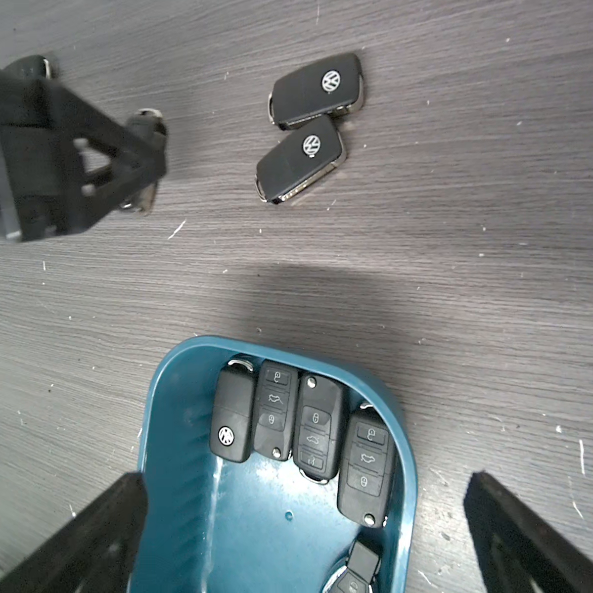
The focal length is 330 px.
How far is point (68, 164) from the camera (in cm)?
15.7
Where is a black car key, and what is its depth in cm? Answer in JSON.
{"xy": [321, 89], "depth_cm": 22.3}
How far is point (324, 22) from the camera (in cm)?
24.0
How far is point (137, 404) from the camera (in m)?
0.312
